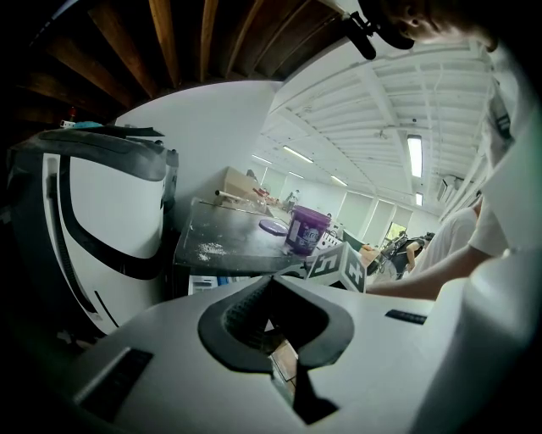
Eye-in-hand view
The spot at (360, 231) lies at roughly 4.77 meters from the camera.
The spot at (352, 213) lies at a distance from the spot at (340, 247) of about 6.11 meters.
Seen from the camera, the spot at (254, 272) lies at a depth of 0.30 meters.
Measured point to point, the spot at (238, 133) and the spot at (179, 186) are 0.96 meters apart.
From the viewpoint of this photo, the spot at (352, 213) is 5.11 meters away.
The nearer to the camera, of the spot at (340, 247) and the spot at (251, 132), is the spot at (340, 247).
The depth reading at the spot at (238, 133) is 1.41 meters.
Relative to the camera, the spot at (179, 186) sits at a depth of 1.31 meters.
